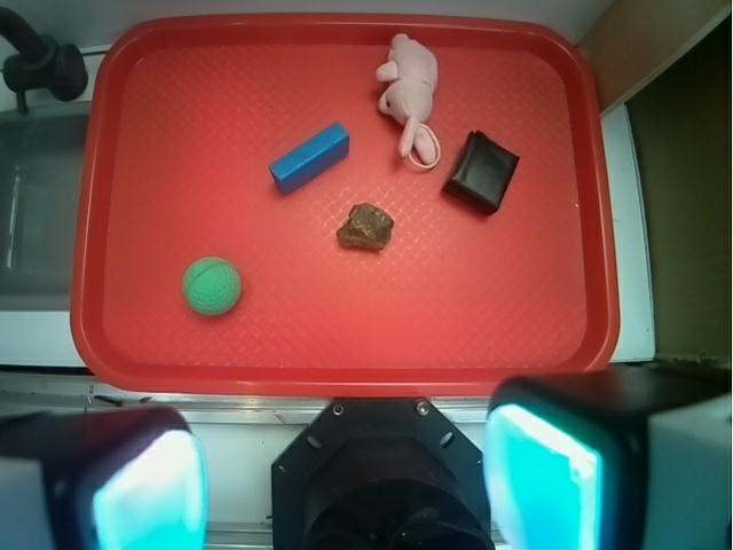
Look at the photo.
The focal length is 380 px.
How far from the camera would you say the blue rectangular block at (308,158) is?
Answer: About 10.4 inches.
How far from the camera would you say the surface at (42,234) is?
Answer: About 11.4 inches.
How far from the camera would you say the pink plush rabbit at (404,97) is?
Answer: About 10.5 inches.
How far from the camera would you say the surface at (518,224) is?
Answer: About 11.3 inches.
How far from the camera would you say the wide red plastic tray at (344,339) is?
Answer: About 11.0 inches.
